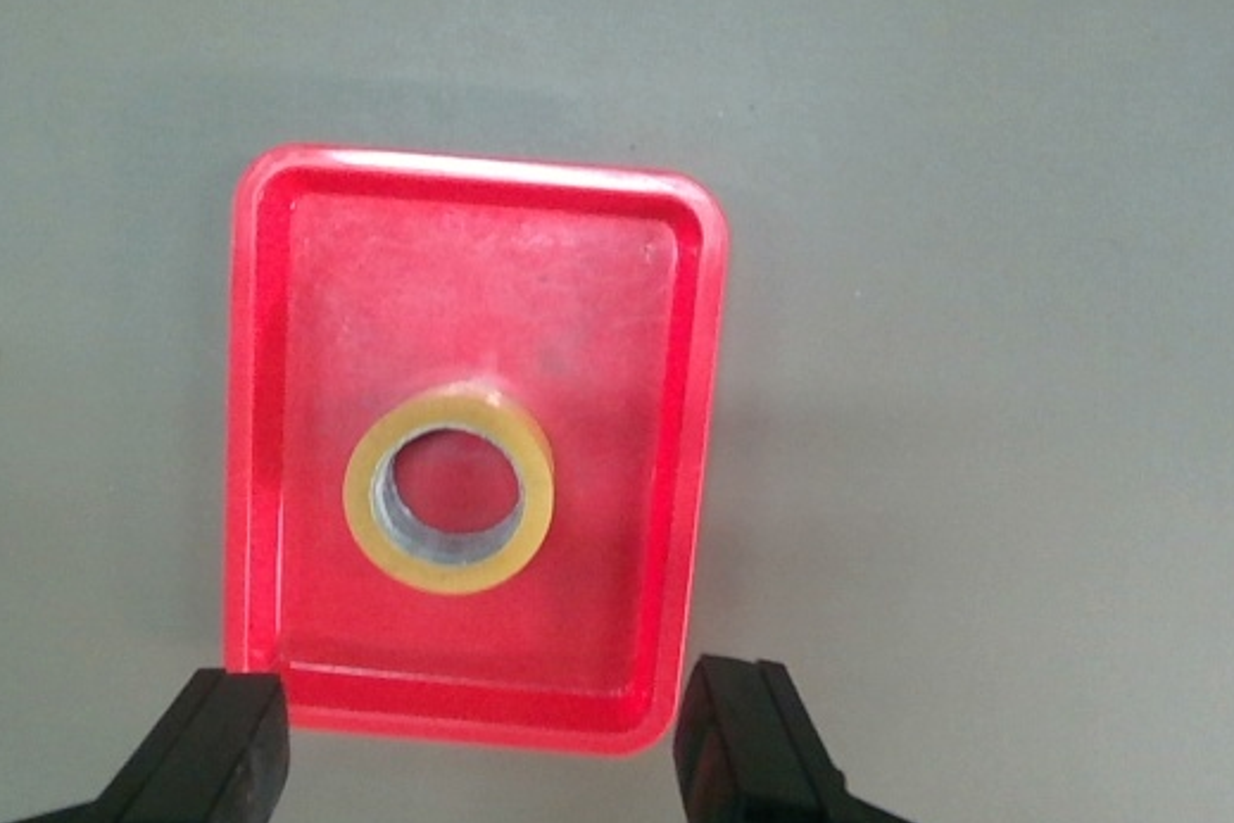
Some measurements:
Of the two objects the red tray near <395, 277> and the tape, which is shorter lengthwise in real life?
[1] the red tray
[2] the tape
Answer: 2
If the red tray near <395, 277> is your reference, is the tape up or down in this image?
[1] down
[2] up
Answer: 1
